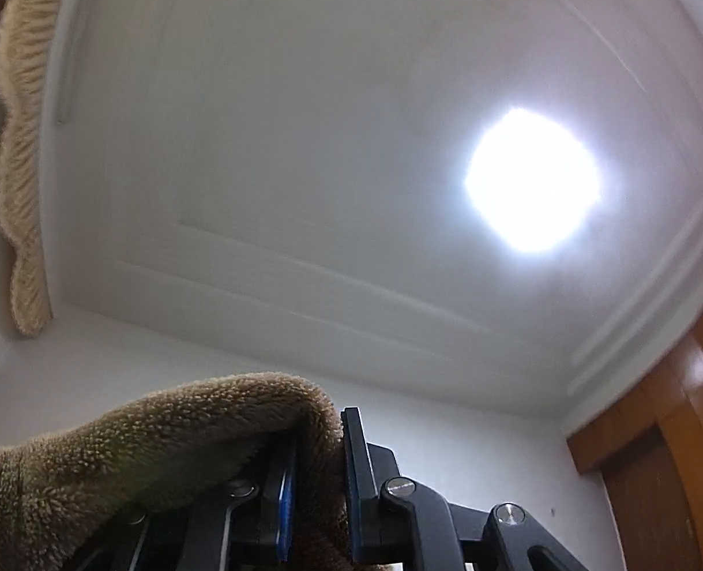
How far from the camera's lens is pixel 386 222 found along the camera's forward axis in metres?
2.00

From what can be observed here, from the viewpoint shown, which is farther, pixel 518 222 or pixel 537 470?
pixel 537 470

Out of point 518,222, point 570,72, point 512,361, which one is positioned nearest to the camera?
point 570,72

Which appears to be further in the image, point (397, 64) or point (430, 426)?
point (430, 426)

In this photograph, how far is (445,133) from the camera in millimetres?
1682

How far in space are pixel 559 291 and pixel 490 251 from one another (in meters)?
0.69

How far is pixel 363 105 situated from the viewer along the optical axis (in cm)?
161.4

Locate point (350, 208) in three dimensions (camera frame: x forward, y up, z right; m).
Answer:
(1.933, 0.421, 0.001)

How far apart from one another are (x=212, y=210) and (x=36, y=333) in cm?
132.8

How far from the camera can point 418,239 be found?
2067mm

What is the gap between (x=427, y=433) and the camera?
2558 millimetres

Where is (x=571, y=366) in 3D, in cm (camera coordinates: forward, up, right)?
(272.7, -66.4, 200.3)

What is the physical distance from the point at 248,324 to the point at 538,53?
2.31m

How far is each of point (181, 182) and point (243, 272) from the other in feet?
2.14

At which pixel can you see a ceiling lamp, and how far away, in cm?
(532,181), 177.4 cm

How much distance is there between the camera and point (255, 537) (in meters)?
0.06

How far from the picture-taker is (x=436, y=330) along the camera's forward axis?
8.020 ft

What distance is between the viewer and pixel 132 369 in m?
1.72
